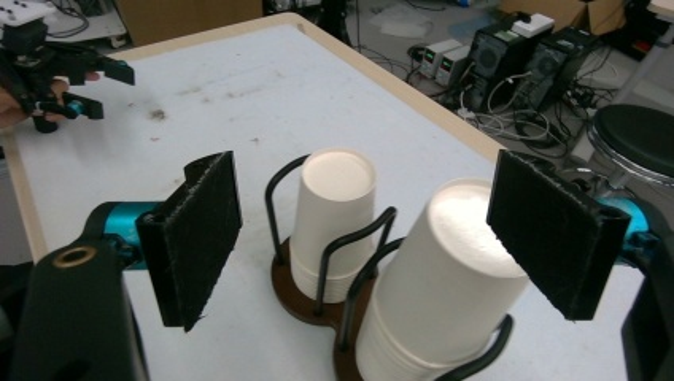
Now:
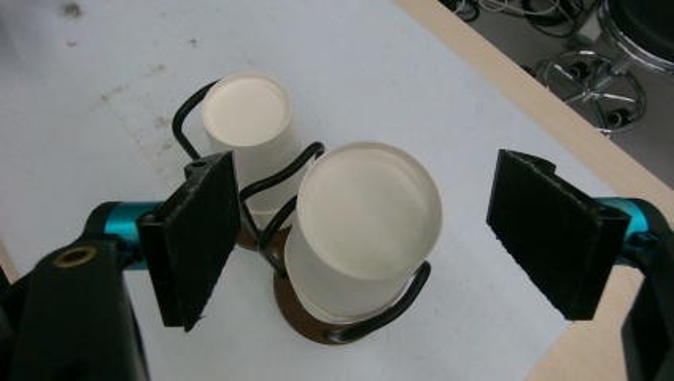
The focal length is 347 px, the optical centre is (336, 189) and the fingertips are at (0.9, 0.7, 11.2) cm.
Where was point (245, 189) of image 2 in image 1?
[332, 243]
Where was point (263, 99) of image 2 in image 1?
[352, 167]
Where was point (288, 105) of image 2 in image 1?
[373, 173]
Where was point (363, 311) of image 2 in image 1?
[456, 356]
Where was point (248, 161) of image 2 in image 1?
[338, 215]
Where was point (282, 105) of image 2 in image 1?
[367, 173]
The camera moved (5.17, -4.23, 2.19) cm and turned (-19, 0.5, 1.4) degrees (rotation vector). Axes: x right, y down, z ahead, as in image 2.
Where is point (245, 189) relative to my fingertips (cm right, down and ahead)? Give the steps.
Same point in image 1: (332, 243)
Lens distortion: small
Corrected for the turn = (332, 243) rotated by (19, -0.5, -1.4) degrees = (329, 127)
Parallax in x = 329 - 245 = 84 px
Pixels from centre = 329 - 336 = -7 px
Depth = (focal length * move right - pixels from centre * move ahead) / parallax = (347 * 5.17 - (-7) * 2.19) / 84 = (1793.99 - (-15.33)) / 84 = 1809.32 / 84 = 21.5 cm
Right of the camera = (x - centre x) * depth / focal length = (245 - 336) * 21.5 / 347 = -5.6 cm
Down from the camera = (y - centre y) * depth / focal length = (189 - 189) * 21.5 / 347 = 0.0 cm
From the fingertips = (right, down, depth) - fingertips = (-5.6, 0.0, 21.5) - (0.9, 0.7, 11.2) = (-6.5, -0.7, 10.3) cm
If I closed now, would that point be between the fingertips? no
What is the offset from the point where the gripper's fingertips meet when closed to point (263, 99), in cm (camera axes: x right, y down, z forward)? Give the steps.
Same point in image 1: (352, 167)
Lens distortion: small
Corrected for the turn = (352, 167) rotated by (19, -0.5, -1.4) degrees = (348, 44)
Parallax in x = 348 - 263 = 85 px
Pixels from centre = 348 - 336 = 12 px
Depth = (focal length * move right - pixels from centre * move ahead) / parallax = (347 * 5.17 - 12 * 2.19) / 85 = (1793.99 - 26.28) / 85 = 1767.71 / 85 = 20.8 cm
Right of the camera = (x - centre x) * depth / focal length = (263 - 336) * 20.8 / 347 = -4.4 cm
Down from the camera = (y - centre y) * depth / focal length = (99 - 189) * 20.8 / 347 = -5.4 cm
From the fingertips = (right, down, depth) - fingertips = (-4.4, -5.4, 20.8) - (0.9, 0.7, 11.2) = (-5.3, -6.1, 9.6) cm
If I closed now, would that point be between the fingertips? no
